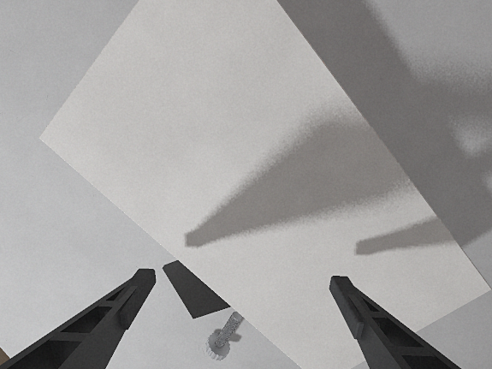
(1) Q: in the gripper's frame, how should the end effector translate to align with the box located at (258, 174) (metres)?
Solution: right by 0.008 meters, then up by 0.046 meters
(2) Is the bolt located at (219, 343) higher or lower than the gripper's aim point in the wrist camera, and by what distance (metres)?
Solution: down by 0.127 meters
(3) How far is the point at (412, 251) from the fingertips, broken down into sideways, up-down and forward-back (metres)?
Solution: right by 0.092 meters, then up by 0.004 meters, then forward by 0.020 meters
(4) Where along the depth axis is the bolt located at (219, 343), counting from the camera (metres)?
Solution: 0.214 meters
